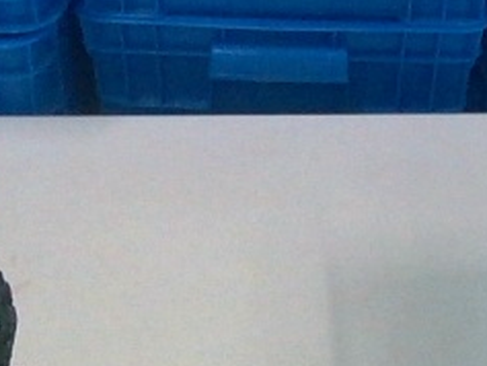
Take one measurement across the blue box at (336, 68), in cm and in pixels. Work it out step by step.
Actual size ≈ 28.9 cm
Edge pixels: (94, 62), (468, 72)
Size in pixels = √((468 − 94)² + (72 − 62)²) = 374 px
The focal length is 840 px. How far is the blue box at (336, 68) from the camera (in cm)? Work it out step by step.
Distance = focal length × actual size / size in pixels = 840 × 28.9 / 374 = 64.9 cm
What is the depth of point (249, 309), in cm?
43.9
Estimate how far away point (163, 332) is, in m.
0.426
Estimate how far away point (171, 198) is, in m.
0.521
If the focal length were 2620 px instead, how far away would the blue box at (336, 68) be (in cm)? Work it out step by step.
Distance = focal length × actual size / size in pixels = 2620 × 28.9 / 374 = 202.5 cm
